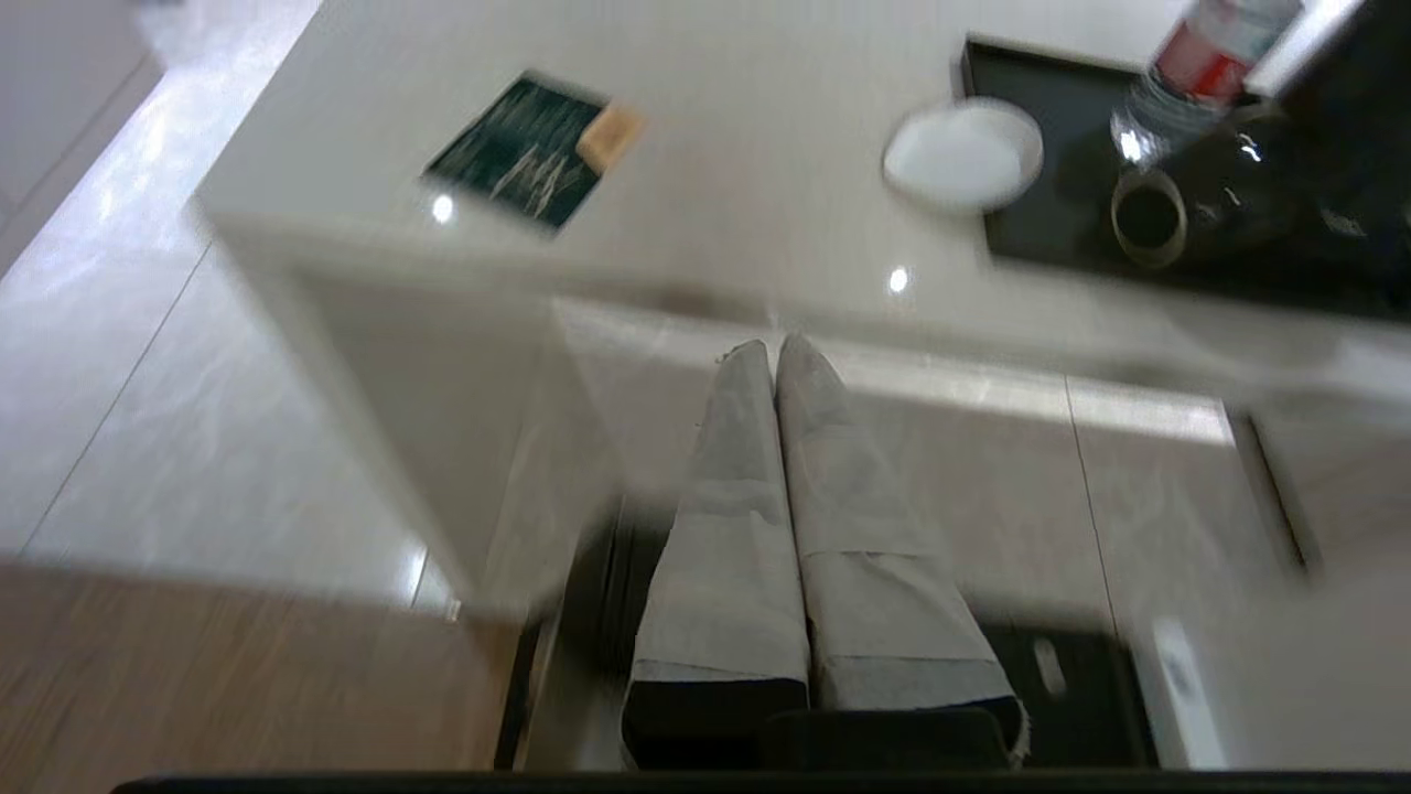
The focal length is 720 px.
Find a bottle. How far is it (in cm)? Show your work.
Location: (1183, 95)
Opposite edges: (1165, 44), (1236, 97)
Size in the image = sqrt((1236 - 1165)^2 + (97 - 44)^2) = 89 px
Actual size: about 6.1 cm
Distance = focal length * actual size / size in the image = 720 * 6.1 / 89 = 49.3 cm
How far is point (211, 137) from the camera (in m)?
1.466
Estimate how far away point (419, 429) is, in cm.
61.9
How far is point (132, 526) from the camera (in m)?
1.127
